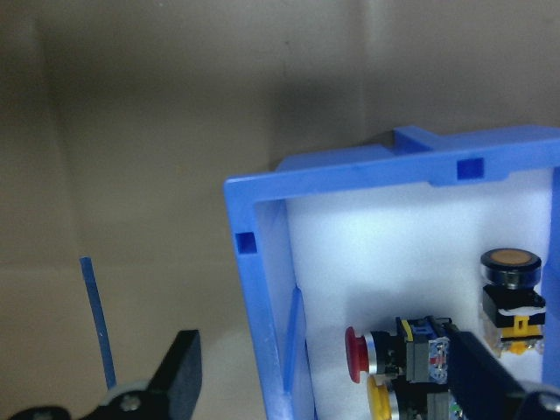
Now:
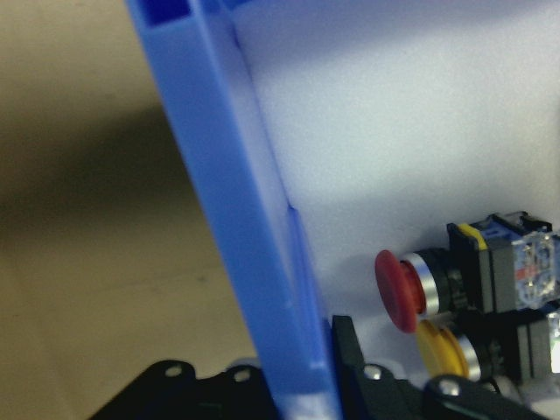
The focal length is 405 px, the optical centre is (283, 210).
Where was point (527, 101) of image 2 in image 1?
out of view
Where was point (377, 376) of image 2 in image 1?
moved
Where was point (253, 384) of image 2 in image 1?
on the gripper
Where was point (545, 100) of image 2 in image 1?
out of view
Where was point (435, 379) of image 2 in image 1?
on the gripper
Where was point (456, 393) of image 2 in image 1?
on the gripper
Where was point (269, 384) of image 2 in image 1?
moved
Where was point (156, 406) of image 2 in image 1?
on the gripper
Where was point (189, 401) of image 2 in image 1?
on the gripper
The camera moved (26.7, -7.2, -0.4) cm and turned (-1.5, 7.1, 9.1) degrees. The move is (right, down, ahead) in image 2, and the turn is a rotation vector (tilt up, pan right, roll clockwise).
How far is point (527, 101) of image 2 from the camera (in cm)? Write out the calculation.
In image 1: out of view, so can't triangulate
Depth by eye ≈ 19.6 cm
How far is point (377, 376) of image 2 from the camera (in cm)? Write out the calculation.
In image 1: it moved, so can't triangulate
Depth by eye ≈ 11.4 cm
